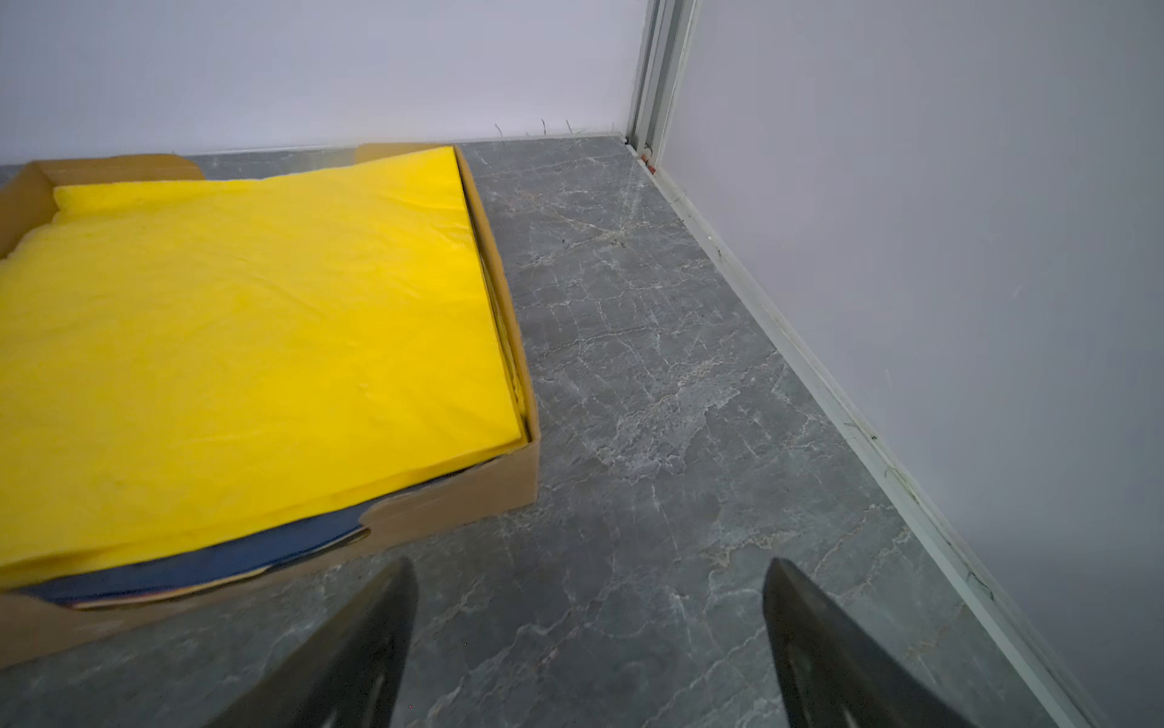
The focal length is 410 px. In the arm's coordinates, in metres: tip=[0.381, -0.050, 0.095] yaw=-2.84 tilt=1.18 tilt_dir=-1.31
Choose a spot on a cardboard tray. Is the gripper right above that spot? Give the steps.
Cardboard tray: pixel (465, 497)
Where the gripper would land: (564, 641)
Error right in the image: about -0.041 m
Error up in the image: about 0.038 m
Image right, in the arm's axes = (cos(yaw), sin(yaw)) = (cos(-2.84), sin(-2.84)) = (-0.955, -0.297)
Image up, in the arm's axes = (-sin(yaw), cos(yaw)) = (0.297, -0.955)
Move = error right * image right + error up * image up = -0.041 * (-0.955, -0.297) + 0.038 * (0.297, -0.955) = (0.050, -0.024) m
Target = tip + move = (0.381, -0.050) + (0.050, -0.024) = (0.431, -0.074) m
Distance to move = sqrt(0.050^2 + (-0.024)^2) = 0.055 m
Lined up (within 0.02 m)? 0.055 >= 0.02, so no
